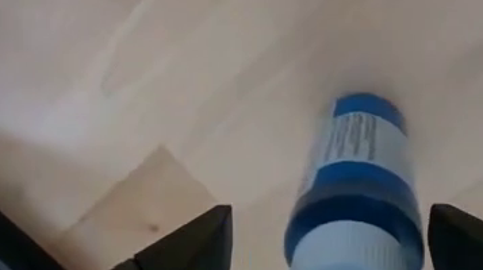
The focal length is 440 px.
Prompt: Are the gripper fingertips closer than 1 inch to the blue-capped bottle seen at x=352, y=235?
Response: Yes

